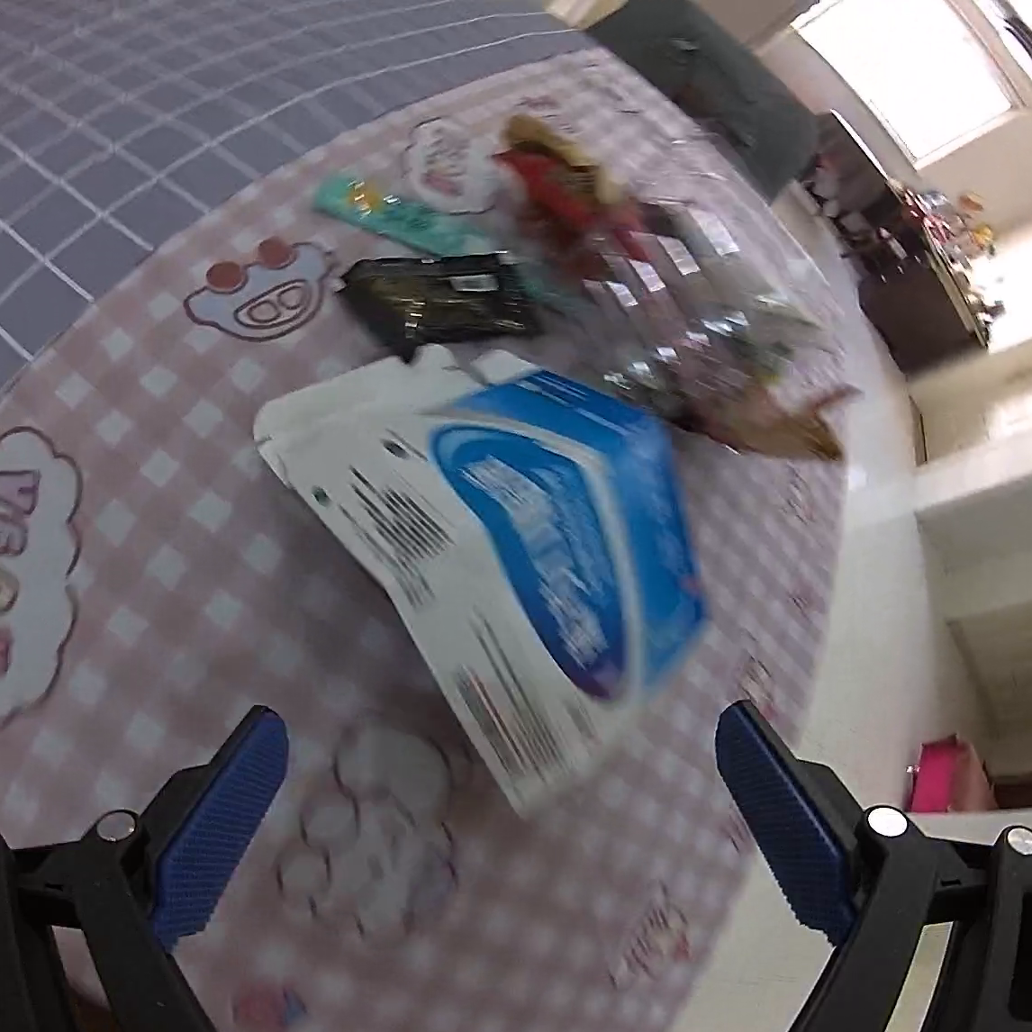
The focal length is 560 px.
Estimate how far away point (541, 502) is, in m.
0.17
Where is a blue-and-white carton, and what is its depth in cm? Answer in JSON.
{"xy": [516, 514], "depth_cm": 16.7}
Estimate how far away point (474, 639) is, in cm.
15.9
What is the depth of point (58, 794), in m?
0.12
